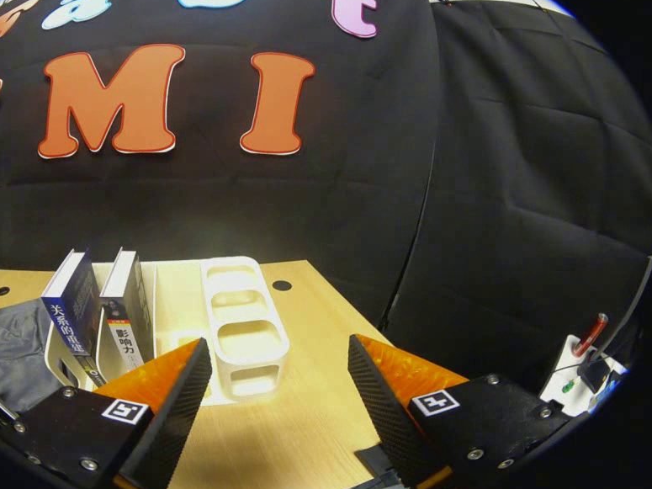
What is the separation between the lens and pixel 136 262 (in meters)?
0.36

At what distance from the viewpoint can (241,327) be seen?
0.39 meters

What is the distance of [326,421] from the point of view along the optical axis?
34.9cm

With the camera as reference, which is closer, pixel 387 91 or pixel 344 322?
pixel 344 322

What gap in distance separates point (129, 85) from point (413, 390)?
0.76 metres

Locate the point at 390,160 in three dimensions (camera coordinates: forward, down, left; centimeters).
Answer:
(89.6, -32.7, -24.0)

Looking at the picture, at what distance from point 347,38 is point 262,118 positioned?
44.7cm

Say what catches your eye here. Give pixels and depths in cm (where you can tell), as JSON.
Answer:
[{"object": "bookshelf", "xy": [241, 333], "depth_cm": 38.7}, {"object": "bag", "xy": [6, 346]}]

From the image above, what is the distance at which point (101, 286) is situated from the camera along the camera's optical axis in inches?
14.23

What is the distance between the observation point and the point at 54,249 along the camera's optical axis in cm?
47.6

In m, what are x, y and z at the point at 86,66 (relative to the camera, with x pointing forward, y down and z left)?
(0.303, -0.495, 0.540)

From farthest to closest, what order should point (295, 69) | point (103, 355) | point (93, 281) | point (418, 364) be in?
point (295, 69) > point (93, 281) > point (103, 355) > point (418, 364)

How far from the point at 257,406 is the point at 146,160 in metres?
0.65

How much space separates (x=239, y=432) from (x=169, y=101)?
785mm

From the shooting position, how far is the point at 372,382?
0.342 feet

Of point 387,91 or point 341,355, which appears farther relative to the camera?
point 387,91

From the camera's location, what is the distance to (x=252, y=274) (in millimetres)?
474

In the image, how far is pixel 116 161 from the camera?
478mm
